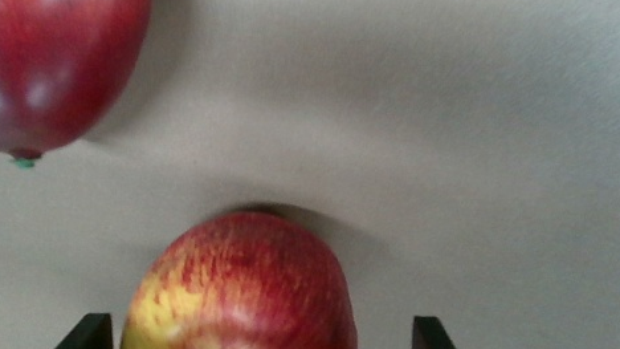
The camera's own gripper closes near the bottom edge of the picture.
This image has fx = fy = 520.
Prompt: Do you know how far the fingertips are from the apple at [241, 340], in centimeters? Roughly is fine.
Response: 4 centimeters.

